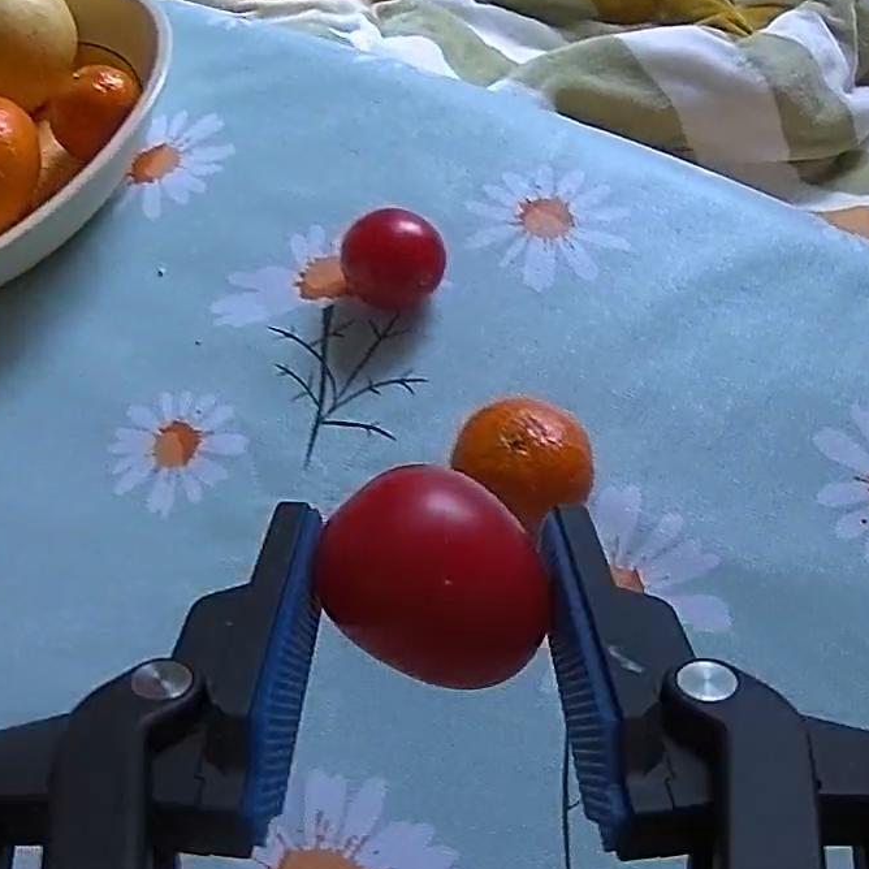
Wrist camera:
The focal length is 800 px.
the red tomato seen at (426, 570) physical width ... 34 millimetres
camera range to the bowl ... 321 millimetres
